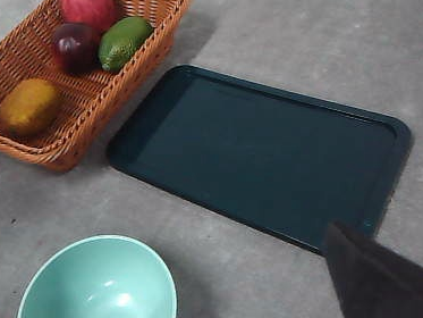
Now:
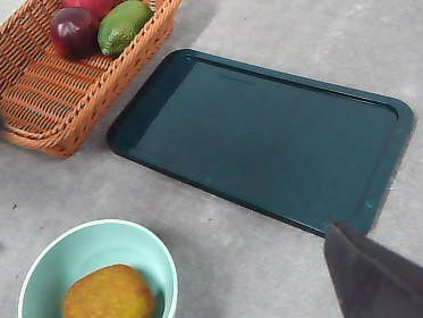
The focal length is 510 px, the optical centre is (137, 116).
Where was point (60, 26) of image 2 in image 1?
[61, 41]
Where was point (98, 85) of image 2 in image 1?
[98, 100]
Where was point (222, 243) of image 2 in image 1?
[221, 260]
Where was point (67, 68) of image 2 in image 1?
[67, 83]
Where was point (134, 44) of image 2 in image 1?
[134, 60]
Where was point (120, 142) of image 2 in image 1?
[120, 157]
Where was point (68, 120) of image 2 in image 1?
[68, 135]
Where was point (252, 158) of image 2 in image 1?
[251, 175]
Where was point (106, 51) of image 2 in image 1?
[106, 66]
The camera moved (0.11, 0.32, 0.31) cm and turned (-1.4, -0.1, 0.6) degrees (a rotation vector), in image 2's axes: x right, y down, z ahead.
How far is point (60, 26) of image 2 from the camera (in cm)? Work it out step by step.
Match in image 1: (61, 41)
Lens distortion: small
Corrected for the turn = (61, 41) rotated by (1.4, 0.1, -0.6) degrees = (61, 29)
Disparity in y = 29 - 26 = 3 px, too small to triangulate
Estimated depth ~ 59.4 cm
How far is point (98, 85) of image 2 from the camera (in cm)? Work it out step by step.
Match in image 1: (98, 100)
Lens distortion: small
Corrected for the turn = (98, 100) rotated by (1.4, 0.1, -0.6) degrees = (99, 88)
Disparity in y = 88 - 85 = 3 px, too small to triangulate
Estimated depth ~ 52.0 cm
